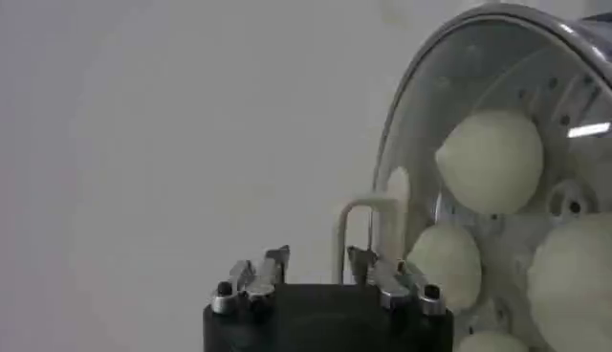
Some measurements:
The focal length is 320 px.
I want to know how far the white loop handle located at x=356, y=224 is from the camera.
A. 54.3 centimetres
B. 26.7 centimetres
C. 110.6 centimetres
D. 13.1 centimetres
A
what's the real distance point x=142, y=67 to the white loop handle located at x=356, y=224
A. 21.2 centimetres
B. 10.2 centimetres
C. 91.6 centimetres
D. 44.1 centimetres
D
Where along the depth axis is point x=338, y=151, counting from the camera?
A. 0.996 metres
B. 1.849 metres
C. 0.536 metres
C
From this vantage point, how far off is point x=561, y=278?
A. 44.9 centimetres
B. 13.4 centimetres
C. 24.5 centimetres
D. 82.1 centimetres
B
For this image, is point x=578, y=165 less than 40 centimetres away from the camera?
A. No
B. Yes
B
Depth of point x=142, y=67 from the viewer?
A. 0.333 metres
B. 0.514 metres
B
